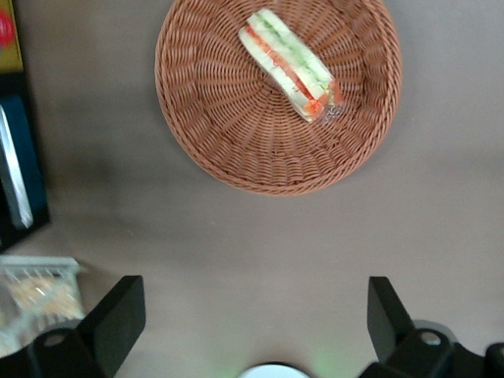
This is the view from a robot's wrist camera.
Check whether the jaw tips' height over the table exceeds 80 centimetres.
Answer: No
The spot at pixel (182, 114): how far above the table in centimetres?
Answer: Approximately 3.8 centimetres
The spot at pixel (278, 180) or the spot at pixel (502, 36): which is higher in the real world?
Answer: The spot at pixel (278, 180)
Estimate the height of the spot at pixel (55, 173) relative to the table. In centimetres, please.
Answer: Approximately 0.0 centimetres
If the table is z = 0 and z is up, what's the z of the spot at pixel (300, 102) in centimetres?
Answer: Approximately 11.5 centimetres
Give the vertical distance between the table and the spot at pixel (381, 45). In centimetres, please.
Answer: Approximately 5.0 centimetres
